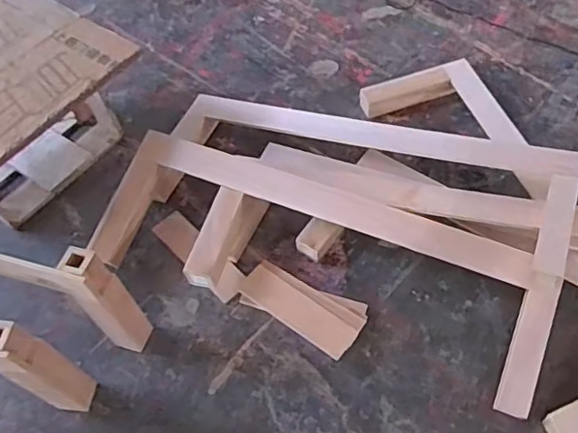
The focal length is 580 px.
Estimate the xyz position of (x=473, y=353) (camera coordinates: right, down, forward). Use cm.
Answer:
(54.0, 39.3, 161.2)

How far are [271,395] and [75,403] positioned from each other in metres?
0.523

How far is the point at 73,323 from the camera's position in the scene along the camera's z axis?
185.6cm

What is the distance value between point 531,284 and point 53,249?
1.521 meters

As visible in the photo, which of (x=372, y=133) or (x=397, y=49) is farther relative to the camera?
(x=397, y=49)

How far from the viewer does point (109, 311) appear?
155.8 cm

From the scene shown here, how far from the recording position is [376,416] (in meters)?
1.561

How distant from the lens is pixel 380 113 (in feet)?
7.194

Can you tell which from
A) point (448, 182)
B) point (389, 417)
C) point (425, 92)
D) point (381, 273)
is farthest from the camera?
point (425, 92)

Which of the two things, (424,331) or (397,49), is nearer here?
(424,331)

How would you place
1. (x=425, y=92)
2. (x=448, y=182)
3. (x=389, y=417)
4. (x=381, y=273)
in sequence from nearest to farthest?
(x=389, y=417), (x=381, y=273), (x=448, y=182), (x=425, y=92)

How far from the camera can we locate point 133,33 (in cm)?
261.0

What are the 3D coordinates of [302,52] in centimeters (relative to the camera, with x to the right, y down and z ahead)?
(6.9, -67.3, 237.7)

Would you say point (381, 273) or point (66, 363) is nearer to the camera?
point (66, 363)

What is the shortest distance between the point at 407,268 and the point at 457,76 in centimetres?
81.5

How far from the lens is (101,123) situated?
2.221 meters

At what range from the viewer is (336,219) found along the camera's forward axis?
1.850 m

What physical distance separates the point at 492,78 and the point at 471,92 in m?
0.196

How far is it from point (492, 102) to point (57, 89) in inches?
55.30

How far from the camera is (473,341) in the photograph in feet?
5.344

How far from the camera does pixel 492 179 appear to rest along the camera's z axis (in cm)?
190.3

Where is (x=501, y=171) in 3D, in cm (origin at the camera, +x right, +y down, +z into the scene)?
(73.0, -15.4, 189.2)

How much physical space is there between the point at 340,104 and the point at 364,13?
50.6cm
